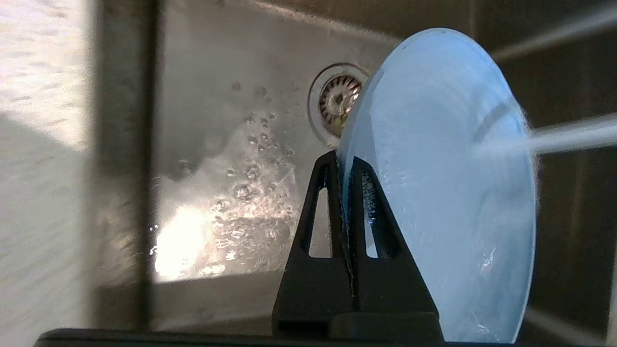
> Next, the distance between the point at (x=491, y=280) and the point at (x=237, y=115).
Options: 7.5 cm | 28.3 cm | 14.5 cm
28.3 cm
> What's the distance from my viewpoint to the point at (x=237, y=115)?
Options: 35.0 cm | 50.3 cm | 72.4 cm
35.0 cm
> What's the depth of the point at (x=368, y=302) in this frame?
Options: 11.9 cm | 4.7 cm | 7.5 cm
7.5 cm
> What's nearer the camera in this picture, the point at (x=491, y=280) or the point at (x=272, y=280)?
Options: the point at (x=491, y=280) | the point at (x=272, y=280)
the point at (x=491, y=280)
> Tell me the distance between the camera and the point at (x=512, y=233).
Options: 37.7 cm | 21.5 cm
21.5 cm
> How much is the distance from the point at (x=368, y=302) to the point at (x=272, y=280)?
Options: 18.0 cm | 10.2 cm | 31.9 cm
31.9 cm
> distance camera the point at (x=283, y=63)
Options: 66.6 cm | 37.1 cm | 119.5 cm | 20.7 cm
37.1 cm
